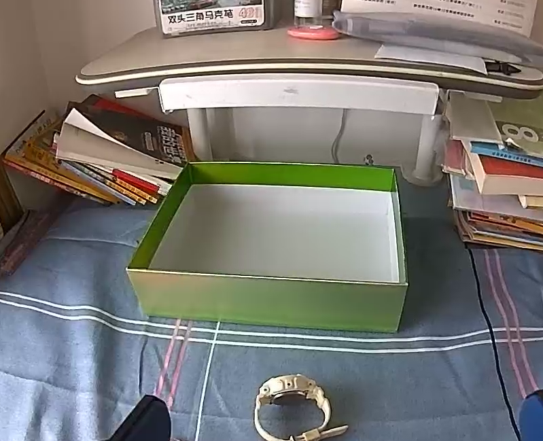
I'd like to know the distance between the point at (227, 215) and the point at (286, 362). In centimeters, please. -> My estimate is 23.8 centimeters.
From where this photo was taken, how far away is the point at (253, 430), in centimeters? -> 33.4 centimeters from the camera.
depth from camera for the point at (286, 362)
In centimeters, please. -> It's roughly 38.9 centimeters from the lens.
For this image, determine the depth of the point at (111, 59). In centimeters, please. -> The depth is 42.3 centimeters.
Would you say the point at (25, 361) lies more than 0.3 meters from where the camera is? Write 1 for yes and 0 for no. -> 1
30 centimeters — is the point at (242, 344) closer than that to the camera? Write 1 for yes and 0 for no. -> 0
